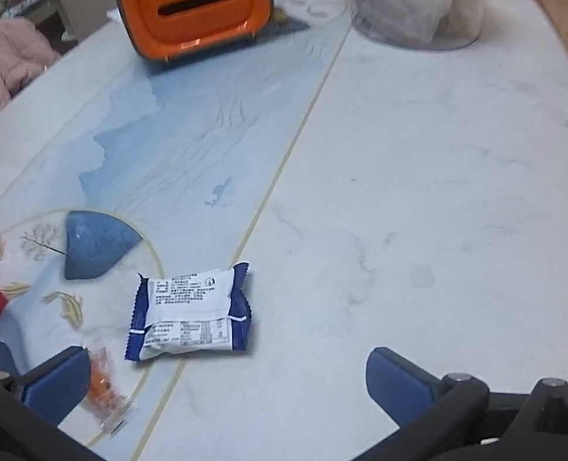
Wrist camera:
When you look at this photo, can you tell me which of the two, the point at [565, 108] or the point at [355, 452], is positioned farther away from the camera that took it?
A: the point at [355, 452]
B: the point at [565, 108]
B: the point at [565, 108]
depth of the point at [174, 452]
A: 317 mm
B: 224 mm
B: 224 mm
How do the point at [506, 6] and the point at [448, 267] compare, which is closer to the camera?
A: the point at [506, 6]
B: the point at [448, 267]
B: the point at [448, 267]
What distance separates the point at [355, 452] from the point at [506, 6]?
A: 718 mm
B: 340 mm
A: 718 mm
